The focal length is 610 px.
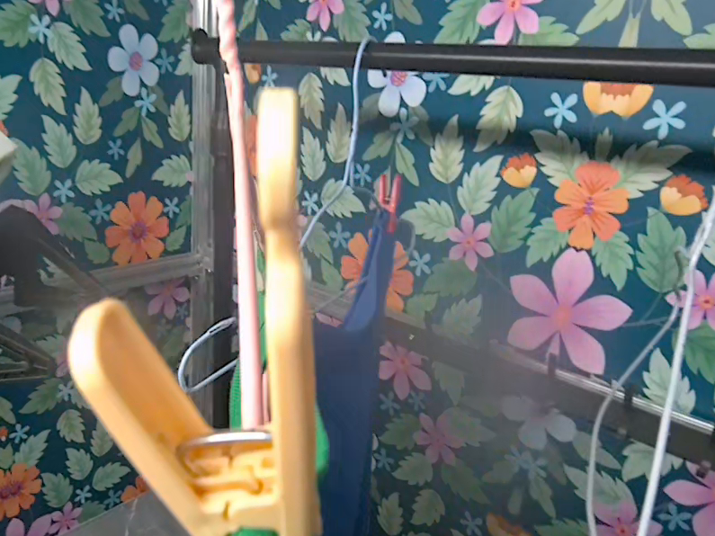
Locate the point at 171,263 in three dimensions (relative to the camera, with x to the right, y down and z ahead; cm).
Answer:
(-31.5, -0.7, 99.1)

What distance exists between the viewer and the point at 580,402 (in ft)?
2.338

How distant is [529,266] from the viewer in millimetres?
739

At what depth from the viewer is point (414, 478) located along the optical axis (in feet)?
2.838

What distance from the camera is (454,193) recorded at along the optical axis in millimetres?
778

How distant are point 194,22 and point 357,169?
1.144 ft

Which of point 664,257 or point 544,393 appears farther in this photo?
point 544,393

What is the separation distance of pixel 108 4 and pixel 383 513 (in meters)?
0.788

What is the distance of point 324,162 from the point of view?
881mm

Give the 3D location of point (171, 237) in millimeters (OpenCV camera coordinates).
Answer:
(-317, -47, 1000)

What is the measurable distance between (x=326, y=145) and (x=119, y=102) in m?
0.312

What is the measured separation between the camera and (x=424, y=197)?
800 millimetres

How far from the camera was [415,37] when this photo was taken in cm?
77.2

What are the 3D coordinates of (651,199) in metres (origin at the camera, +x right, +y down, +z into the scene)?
(0.272, -0.054, 0.662)

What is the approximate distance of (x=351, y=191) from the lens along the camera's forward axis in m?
0.862

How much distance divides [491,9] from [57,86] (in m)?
0.544

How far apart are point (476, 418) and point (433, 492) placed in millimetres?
129

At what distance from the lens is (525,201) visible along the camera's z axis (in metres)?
0.731

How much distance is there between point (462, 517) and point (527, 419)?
170 millimetres
